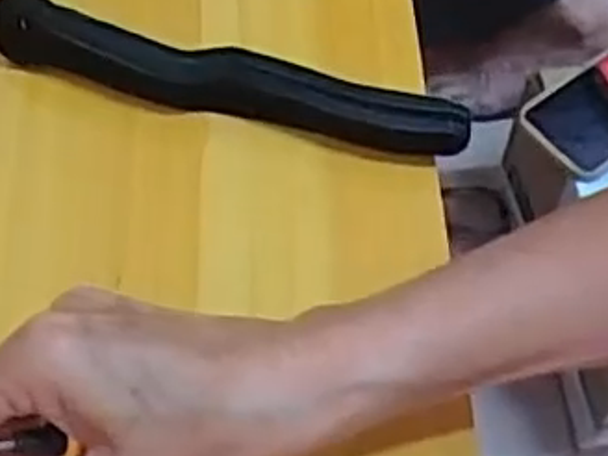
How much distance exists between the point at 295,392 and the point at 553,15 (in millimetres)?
747

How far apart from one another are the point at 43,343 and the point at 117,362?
0.022 metres

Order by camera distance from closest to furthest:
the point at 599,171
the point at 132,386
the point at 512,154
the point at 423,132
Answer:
the point at 132,386 → the point at 423,132 → the point at 599,171 → the point at 512,154

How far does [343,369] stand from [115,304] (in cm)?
7.1

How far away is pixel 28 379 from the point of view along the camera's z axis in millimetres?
292

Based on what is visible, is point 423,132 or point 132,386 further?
point 423,132

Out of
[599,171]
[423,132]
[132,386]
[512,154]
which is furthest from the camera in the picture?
[512,154]

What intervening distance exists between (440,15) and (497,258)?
675 mm

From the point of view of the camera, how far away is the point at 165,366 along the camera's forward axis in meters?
0.294

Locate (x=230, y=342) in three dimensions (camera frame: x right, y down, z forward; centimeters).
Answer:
(-2.1, 3.2, 30.2)

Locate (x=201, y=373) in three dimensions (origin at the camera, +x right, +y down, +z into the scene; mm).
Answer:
(-29, 40, 293)

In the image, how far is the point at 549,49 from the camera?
98.6 cm

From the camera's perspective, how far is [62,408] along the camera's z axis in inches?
11.58

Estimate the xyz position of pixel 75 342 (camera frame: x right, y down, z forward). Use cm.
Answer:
(-6.4, 3.2, 29.6)

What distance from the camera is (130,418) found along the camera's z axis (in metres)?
0.291

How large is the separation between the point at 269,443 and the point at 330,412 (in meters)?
0.019

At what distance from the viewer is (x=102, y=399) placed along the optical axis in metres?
0.292

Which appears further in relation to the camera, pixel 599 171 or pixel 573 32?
pixel 573 32

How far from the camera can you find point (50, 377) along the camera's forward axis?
292 millimetres

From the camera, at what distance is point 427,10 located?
0.959 meters

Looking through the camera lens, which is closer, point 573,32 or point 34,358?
point 34,358

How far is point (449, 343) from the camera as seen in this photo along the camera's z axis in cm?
30.4

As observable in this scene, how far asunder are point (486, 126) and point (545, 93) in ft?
0.658
